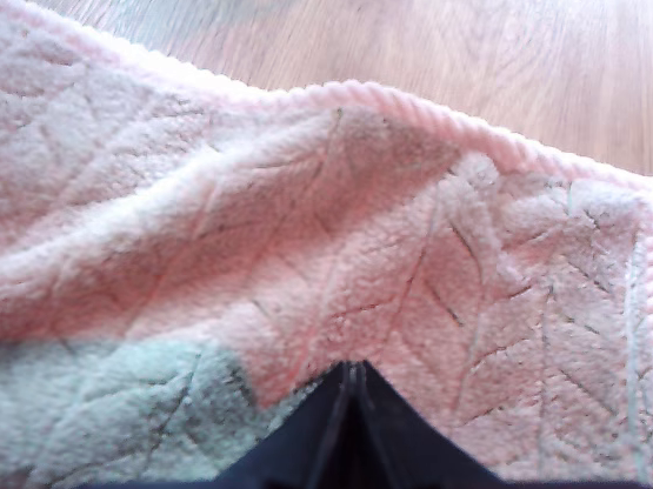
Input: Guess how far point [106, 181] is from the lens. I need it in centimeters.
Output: 14.6 centimeters.
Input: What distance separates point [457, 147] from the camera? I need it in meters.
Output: 0.164 meters.
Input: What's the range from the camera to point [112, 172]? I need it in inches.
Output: 5.8 inches.
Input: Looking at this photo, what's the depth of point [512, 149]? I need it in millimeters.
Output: 168 millimeters.
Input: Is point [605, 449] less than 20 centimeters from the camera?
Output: Yes.
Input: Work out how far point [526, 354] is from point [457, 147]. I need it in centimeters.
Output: 6.5 centimeters.
